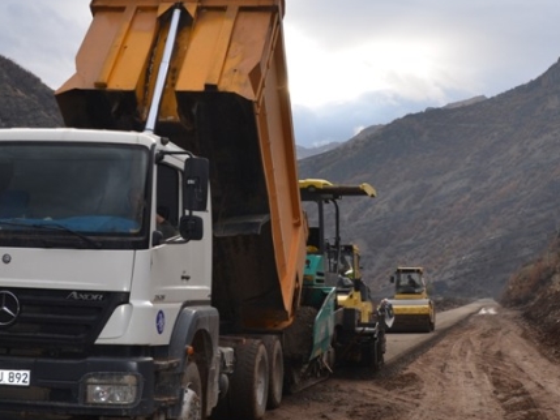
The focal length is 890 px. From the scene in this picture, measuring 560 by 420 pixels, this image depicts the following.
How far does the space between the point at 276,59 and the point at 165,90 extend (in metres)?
1.69

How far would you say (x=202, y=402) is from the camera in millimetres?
7966

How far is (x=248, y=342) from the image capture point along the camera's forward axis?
9983 millimetres

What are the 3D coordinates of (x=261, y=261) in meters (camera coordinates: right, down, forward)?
(-0.21, 0.59, 10.14)

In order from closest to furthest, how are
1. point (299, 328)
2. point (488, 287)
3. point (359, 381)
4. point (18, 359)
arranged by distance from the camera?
point (18, 359)
point (299, 328)
point (359, 381)
point (488, 287)

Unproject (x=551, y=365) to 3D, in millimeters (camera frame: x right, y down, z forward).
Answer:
(5306, 3047, 17470)

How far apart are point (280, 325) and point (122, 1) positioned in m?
4.26

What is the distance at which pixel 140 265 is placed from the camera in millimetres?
6599

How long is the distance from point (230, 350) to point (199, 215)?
6.49 ft

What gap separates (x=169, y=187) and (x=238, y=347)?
3.09 m

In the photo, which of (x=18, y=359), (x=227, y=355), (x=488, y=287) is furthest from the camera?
(x=488, y=287)

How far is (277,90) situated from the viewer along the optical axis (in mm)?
10559

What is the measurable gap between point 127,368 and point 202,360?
1.79 metres

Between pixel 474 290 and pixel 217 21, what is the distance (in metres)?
59.1

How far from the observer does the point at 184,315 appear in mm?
7306

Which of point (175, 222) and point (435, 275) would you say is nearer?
point (175, 222)

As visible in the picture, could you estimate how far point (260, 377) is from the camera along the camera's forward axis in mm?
10173

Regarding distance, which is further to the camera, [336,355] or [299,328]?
[336,355]

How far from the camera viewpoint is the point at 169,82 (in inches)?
365

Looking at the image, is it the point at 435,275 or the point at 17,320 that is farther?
the point at 435,275

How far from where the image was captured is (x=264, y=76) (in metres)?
9.42

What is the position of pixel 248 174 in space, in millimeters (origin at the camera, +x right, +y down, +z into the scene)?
(-343, -393, 9679)

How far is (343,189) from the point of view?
14.6 metres
